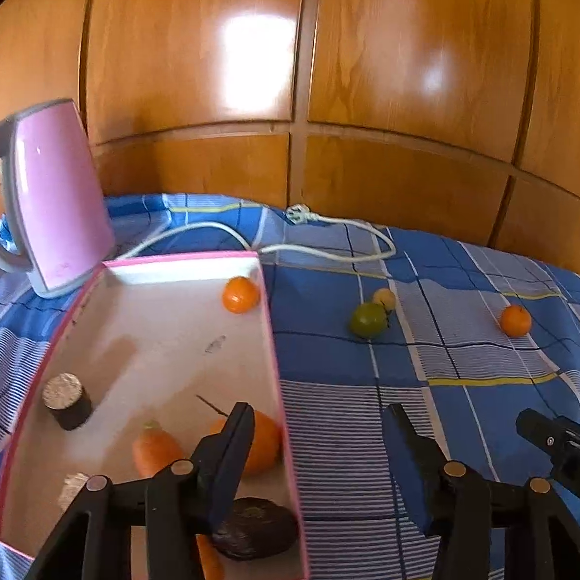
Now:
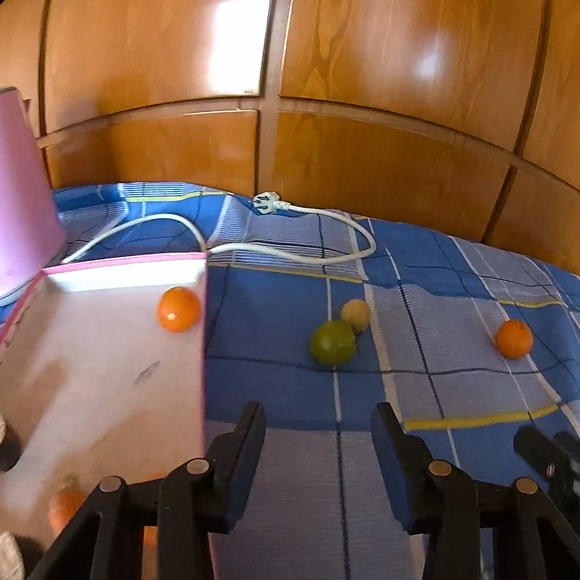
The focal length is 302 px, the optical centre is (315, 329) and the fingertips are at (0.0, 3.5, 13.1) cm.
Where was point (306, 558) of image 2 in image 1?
[359, 483]
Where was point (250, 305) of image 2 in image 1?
[296, 294]
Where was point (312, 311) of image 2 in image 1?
[348, 298]
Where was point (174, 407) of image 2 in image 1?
[244, 370]
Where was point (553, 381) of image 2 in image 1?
[552, 356]
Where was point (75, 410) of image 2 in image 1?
[148, 374]
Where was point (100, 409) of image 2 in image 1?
[174, 372]
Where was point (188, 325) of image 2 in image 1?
[249, 307]
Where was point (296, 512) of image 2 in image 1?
[348, 446]
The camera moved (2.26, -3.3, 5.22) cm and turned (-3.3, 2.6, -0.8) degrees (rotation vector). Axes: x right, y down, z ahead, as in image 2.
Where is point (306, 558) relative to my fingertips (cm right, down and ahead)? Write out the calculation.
Same point in image 1: (359, 483)
Lens distortion: too large to triangulate
Depth by eye ≈ 12.1 cm
Right of the camera ≈ -0.5 cm
Down from the camera ≈ 11.7 cm
From the fingertips = (right, down, depth) − fingertips = (-0.5, 11.7, 12.1) − (0.0, 3.5, 13.1) = (-0.5, 8.2, -1.0) cm
Would the fingertips close on that exact spot? no
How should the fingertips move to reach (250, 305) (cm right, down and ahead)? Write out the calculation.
Same point in image 1: (296, 294)
Lens distortion: small
With the camera's turn undone = (296, 294) rotated by (3.3, -2.6, 0.8) degrees = (283, 276)
Disparity in x = 283 − 250 = 33 px
Pixels from centre = 283 − 315 = -32 px
Depth = (focal length × move right − pixels from centre × move ahead) ÷ disparity = (302 × 2.26 − (-32) × 5.22) ÷ 33 = (682.52 − (-167.04)) ÷ 33 = 849.56 ÷ 33 = 25.7 cm
Right of the camera ≈ -5.7 cm
Down from the camera ≈ -2.0 cm
From the fingertips = (right, down, depth) − fingertips = (-5.7, -2.0, 25.7) − (0.0, 3.5, 13.1) = (-5.7, -5.5, 12.6) cm
Would the fingertips close on that exact spot? no
